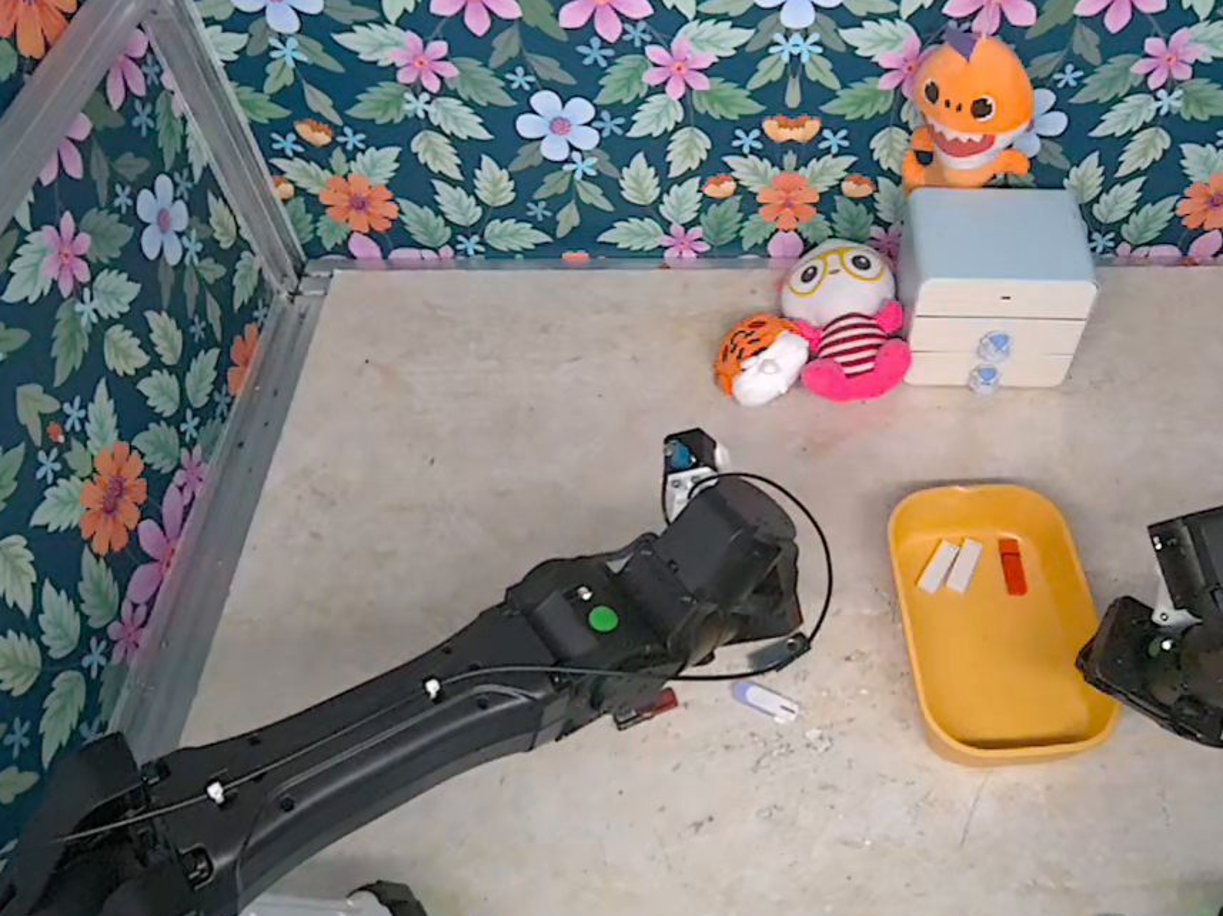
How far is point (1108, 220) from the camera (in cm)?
122.1
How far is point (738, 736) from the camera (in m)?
0.884
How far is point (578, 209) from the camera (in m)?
1.212
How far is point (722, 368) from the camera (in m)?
1.093
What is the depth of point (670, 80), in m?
1.082
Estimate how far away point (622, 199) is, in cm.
119.4
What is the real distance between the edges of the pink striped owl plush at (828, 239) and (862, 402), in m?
0.185
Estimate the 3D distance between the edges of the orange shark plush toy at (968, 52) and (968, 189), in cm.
14.5
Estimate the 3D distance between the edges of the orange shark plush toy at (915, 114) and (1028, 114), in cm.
10.6
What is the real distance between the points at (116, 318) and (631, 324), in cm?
50.4
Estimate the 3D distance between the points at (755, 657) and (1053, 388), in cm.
43.9
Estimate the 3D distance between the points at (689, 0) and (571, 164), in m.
0.242
